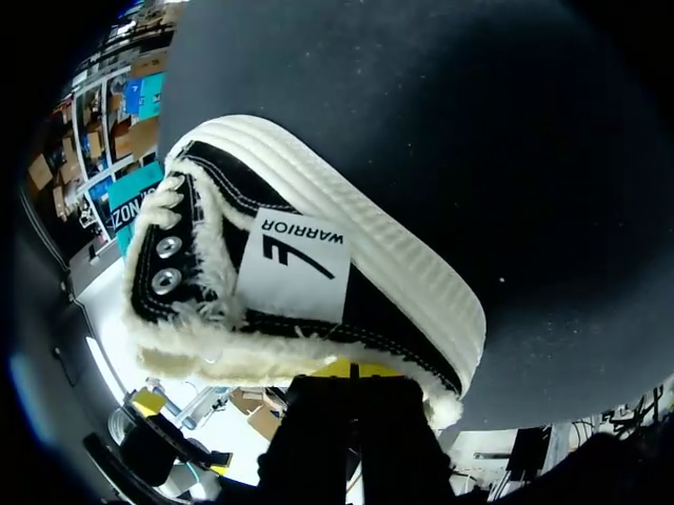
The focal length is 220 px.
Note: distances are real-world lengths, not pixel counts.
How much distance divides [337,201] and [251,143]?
0.182 ft

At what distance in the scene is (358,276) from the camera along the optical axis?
78 mm

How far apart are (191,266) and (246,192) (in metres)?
0.04

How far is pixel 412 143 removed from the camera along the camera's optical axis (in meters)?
0.07

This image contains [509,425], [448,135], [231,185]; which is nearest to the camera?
[448,135]

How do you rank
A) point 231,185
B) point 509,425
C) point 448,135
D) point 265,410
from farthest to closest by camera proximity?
point 265,410
point 509,425
point 231,185
point 448,135

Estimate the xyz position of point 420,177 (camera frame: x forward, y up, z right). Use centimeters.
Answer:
(8.0, 3.6, 2.8)

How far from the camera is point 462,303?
8.4 centimetres

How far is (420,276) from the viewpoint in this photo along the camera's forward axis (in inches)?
3.22

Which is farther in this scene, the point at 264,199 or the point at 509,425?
the point at 509,425

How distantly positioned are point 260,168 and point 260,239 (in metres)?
0.04

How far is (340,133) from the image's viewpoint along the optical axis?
87 millimetres

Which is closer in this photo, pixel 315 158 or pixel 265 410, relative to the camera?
pixel 315 158

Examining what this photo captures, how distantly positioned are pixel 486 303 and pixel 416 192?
6.0 centimetres

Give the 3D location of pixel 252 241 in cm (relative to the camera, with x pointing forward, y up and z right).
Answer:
(7.4, 1.0, -3.6)

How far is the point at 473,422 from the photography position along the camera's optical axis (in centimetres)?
14.3

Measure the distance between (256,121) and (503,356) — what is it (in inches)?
7.46

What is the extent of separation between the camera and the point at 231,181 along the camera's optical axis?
85 millimetres

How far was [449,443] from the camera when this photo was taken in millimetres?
1220

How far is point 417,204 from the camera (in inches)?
3.42

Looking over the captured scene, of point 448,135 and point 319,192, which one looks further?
point 319,192

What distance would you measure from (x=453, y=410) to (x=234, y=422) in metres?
2.86

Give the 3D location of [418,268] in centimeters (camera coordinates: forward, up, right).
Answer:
(8.3, 0.0, 2.6)
